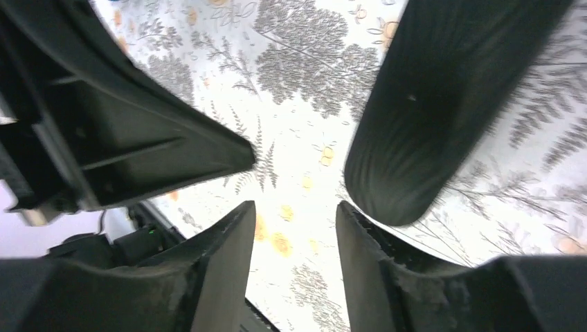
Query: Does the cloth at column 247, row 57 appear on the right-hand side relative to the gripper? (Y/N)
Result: N
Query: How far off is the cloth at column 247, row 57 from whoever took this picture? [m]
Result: 0.266 meters
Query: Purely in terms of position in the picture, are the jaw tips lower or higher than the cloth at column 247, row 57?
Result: lower
